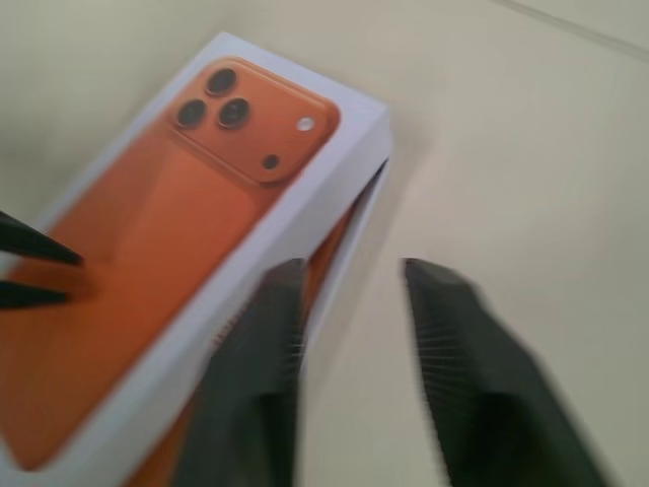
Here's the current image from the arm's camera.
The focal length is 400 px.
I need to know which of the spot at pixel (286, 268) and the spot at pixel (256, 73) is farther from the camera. the spot at pixel (256, 73)
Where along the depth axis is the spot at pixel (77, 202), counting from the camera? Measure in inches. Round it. roughly 7 inches
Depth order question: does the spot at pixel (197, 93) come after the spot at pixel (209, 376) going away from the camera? yes
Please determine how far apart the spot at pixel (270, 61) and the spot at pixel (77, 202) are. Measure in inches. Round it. roughly 4 inches
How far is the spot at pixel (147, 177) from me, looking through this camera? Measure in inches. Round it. roughly 6 inches
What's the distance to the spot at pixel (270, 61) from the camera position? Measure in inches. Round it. roughly 7 inches
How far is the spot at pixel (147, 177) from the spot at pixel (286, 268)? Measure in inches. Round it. roughly 4 inches
